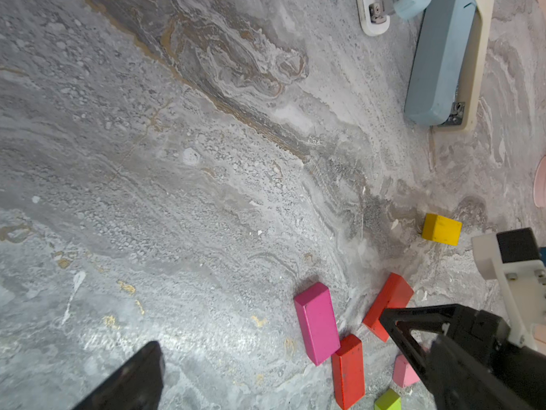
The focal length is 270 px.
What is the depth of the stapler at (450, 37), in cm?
25.4
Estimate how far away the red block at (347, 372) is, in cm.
25.0
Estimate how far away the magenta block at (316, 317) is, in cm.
23.3
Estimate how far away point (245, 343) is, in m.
0.205
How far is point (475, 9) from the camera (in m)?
0.247
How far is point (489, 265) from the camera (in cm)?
22.5
